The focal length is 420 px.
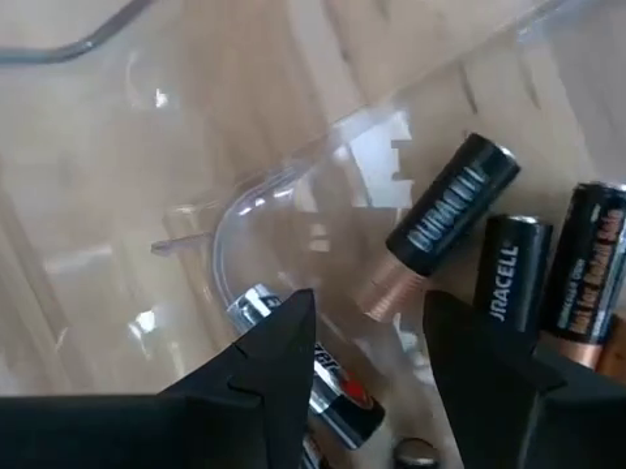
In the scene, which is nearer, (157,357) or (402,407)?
(402,407)

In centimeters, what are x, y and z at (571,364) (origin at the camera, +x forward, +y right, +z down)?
(6.5, 4.2, 2.1)

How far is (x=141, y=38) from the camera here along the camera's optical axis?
12.2 cm

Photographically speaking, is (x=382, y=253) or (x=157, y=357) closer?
(x=382, y=253)

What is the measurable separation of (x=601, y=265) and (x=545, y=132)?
33 mm

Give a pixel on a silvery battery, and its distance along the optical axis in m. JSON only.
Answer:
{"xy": [327, 378], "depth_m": 0.112}

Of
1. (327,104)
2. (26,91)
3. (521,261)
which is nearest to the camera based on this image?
(521,261)

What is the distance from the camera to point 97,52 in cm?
12.7

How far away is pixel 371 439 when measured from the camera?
12.5 centimetres

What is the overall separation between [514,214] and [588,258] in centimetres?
2.1

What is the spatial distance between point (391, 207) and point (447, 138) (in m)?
0.022

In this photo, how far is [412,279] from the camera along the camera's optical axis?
101mm

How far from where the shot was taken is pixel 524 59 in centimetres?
9.6

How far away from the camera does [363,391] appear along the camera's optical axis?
0.116 m

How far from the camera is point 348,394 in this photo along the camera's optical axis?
0.370ft

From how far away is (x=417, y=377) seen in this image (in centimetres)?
11.8

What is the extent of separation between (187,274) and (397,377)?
0.070m

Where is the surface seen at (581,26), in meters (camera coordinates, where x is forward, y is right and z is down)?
(0.091, 0.060, -0.047)
